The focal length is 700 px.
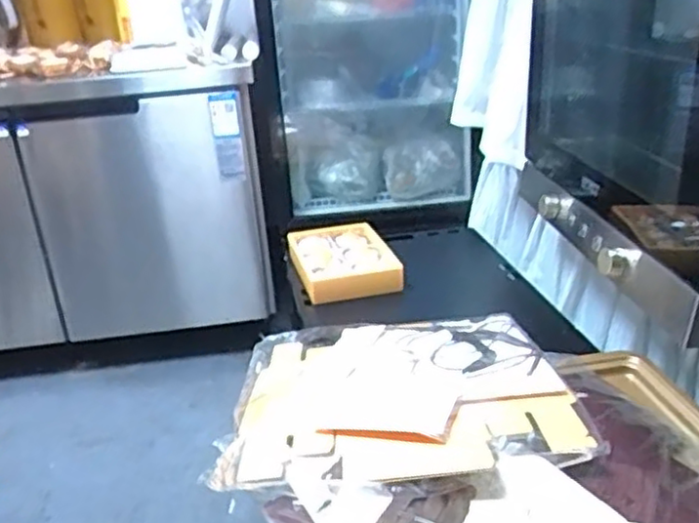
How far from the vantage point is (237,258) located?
6.627 ft

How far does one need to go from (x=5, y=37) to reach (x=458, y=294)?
77.63 inches

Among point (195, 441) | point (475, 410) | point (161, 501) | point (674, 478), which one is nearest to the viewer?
point (674, 478)

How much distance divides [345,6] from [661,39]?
86.8 cm

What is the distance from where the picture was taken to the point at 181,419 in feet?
6.209

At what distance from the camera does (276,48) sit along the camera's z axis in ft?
6.189

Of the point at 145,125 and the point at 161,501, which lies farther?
the point at 145,125

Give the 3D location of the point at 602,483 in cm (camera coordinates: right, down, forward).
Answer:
(28.2, 24.7, 77.4)

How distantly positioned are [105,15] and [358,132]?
924mm

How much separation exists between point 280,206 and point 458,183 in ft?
1.708

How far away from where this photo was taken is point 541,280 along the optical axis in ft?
5.157

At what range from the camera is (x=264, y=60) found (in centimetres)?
192.8

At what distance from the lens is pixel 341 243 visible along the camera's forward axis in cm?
156.6

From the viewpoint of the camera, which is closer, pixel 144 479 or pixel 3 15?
pixel 144 479

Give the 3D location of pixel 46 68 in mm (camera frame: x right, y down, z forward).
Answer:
(-838, -533, 1926)

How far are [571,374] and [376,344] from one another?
32.3 cm

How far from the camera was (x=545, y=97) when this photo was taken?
2.123 metres

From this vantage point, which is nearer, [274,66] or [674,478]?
[674,478]

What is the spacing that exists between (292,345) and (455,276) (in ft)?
1.505

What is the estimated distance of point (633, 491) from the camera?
30.22 inches

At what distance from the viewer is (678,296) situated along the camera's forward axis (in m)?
0.855

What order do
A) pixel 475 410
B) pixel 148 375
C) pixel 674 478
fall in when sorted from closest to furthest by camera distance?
pixel 674 478
pixel 475 410
pixel 148 375

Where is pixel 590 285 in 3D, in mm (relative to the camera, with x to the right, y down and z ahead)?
(449, 45, 1300)
